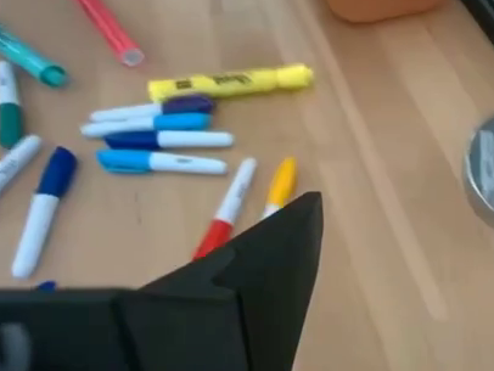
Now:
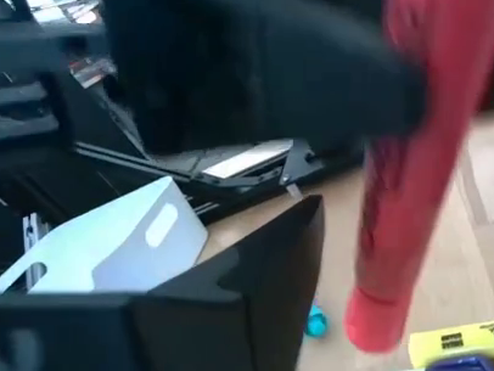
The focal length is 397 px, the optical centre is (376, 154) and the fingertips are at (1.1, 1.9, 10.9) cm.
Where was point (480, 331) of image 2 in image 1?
[205, 79]
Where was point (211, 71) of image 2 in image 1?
out of view
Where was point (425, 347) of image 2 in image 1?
[162, 88]
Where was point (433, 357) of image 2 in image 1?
[169, 94]
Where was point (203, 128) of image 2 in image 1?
out of view
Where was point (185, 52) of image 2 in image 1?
out of view
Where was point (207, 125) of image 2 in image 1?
out of view
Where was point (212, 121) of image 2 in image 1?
out of view
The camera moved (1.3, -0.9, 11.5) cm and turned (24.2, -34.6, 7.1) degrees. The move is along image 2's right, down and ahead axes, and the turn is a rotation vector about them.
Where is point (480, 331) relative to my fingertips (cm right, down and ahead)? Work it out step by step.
Same point in image 1: (205, 79)
Lens distortion: small
Without the rotation = (205, 79) rotated by (-24.2, 34.6, -7.1) degrees = (461, 259)
Parallax in y = 259 − 331 = -72 px
Pixels from centre = 259 − 154 = 105 px
Depth = (focal length × move down − pixels from centre × move ahead) / parallax = (397 × (-0.9) − 105 × 11.5) / (-72) = (-357.3 − 1207.5) / (-72) = -1564.8 / (-72) = 21.7 cm
Right of the camera = (x − centre x) × depth / focal length = (480 − 376) × 21.7 / 397 = 5.7 cm
Down from the camera = (y − centre y) × depth / focal length = (331 − 154) × 21.7 / 397 = 9.7 cm
Offset = (right, down, depth) − fingertips = (5.7, 9.7, 21.7) − (1.1, 1.9, 10.9) = (4.6, 7.8, 10.8) cm
Between the fingers? no
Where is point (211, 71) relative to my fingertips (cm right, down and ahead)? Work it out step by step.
Same point in image 1: out of view, so can't triangulate
Estimated depth ≈ 10.0 cm
Right of the camera = (x − centre x) × depth / focal length = (211 − 376) × 10.0 / 397 = -4.2 cm
Down from the camera = (y − centre y) × depth / focal length = (71 − 154) × 10.0 / 397 = -2.1 cm
Offset = (right, down, depth) − fingertips = (-4.2, -2.1, 10.0) − (1.1, 1.9, 10.9) = (-5.3, -4.0, -0.9) cm
Between the fingers? no
